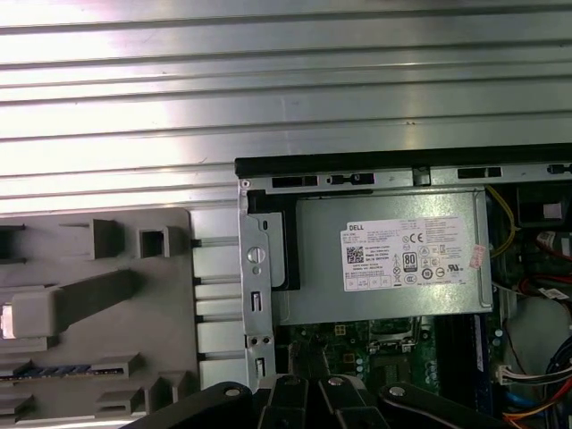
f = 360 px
(1) From this vantage point, how far off is point 221,174?
Solution: 0.379 metres
(2) Give the depth of point 249,252 relative to the camera.
Solution: 0.205 metres
(3) Is point 302,293 nearer to the point the photo was taken from than point 305,98? Yes or no?
Solution: yes
(4) Next, the distance between point 249,252 and point 302,293.
Solution: 0.043 metres
(5) How far into the scene is point 72,416, counting from the camera?
Solution: 0.360 metres
(6) Is the separation between point 166,383 and the camera under 0.2 metres? Yes or no?
Solution: no
(7) Point 397,79 is how far from the camera?
Solution: 0.384 metres
